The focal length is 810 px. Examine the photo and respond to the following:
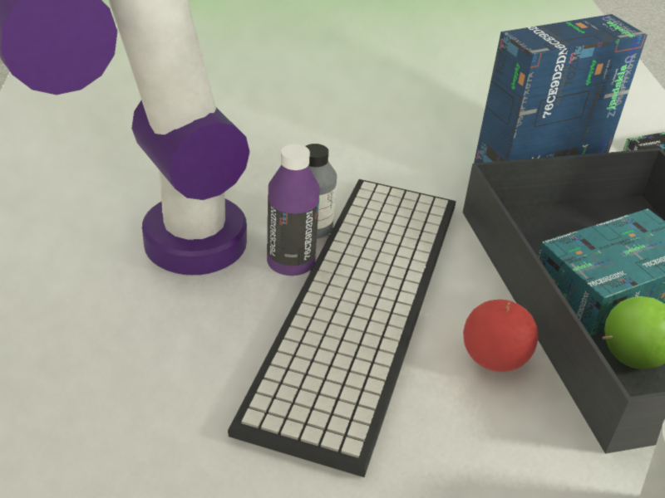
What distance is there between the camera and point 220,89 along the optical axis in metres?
1.250

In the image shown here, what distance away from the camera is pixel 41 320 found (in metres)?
0.844

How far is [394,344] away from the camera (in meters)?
0.825

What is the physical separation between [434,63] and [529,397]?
72.6cm

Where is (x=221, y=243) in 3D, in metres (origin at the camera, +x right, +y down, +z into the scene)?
(-0.124, -0.006, 0.905)

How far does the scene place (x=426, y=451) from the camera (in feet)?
2.446

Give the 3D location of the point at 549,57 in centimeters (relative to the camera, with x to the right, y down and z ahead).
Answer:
(25.2, -22.3, 94.3)

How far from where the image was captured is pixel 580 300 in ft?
2.852

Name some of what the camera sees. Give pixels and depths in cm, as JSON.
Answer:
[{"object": "bottle", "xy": [293, 213], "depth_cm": 86.7}, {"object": "box", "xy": [608, 265], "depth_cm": 87.8}, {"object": "keyboard", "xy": [347, 331], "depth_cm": 83.6}]

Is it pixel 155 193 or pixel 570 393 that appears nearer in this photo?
pixel 570 393

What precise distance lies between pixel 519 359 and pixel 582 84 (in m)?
0.391

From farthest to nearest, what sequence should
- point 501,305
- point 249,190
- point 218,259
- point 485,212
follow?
point 249,190, point 485,212, point 218,259, point 501,305

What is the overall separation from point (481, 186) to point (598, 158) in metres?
0.173

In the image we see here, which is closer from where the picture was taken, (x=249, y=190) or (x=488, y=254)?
(x=488, y=254)

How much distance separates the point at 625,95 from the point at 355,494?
0.641 metres

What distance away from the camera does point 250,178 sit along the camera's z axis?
1070 millimetres

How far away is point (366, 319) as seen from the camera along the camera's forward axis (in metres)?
0.855

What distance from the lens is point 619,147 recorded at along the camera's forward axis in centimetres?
119.0
